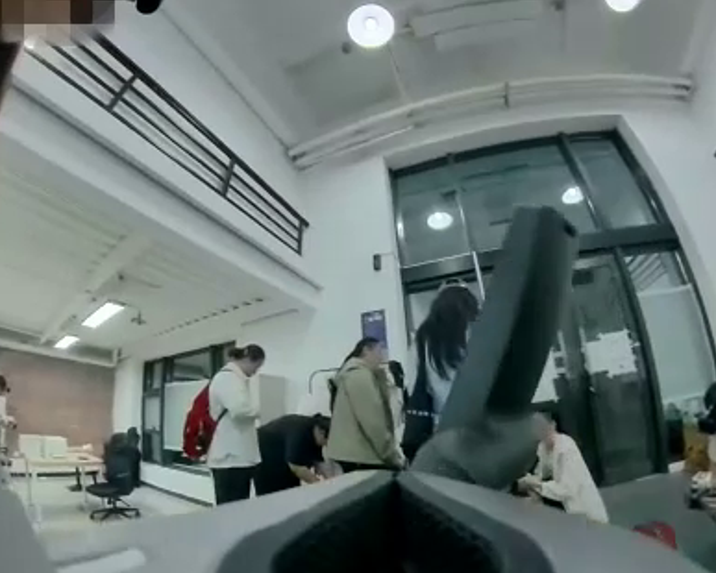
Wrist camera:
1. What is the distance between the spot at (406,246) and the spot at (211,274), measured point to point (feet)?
8.0
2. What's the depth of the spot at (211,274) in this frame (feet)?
10.5
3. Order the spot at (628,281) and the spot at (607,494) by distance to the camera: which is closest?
spot at (607,494)
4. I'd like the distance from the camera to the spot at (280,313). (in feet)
12.1
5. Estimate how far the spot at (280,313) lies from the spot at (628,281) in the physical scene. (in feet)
14.2
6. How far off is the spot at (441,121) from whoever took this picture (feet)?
12.3
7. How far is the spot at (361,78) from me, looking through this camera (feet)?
11.6
